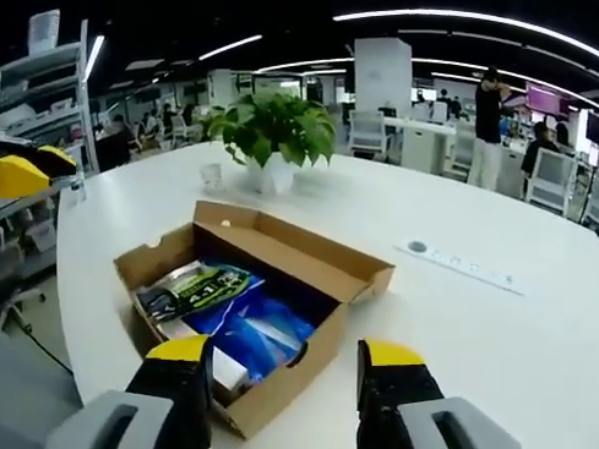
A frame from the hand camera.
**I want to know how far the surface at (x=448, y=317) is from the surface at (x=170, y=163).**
approximately 137.8 centimetres

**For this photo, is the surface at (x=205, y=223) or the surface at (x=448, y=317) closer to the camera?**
the surface at (x=448, y=317)

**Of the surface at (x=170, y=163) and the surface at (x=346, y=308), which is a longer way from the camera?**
the surface at (x=170, y=163)

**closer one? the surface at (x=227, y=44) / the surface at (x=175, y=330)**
the surface at (x=175, y=330)

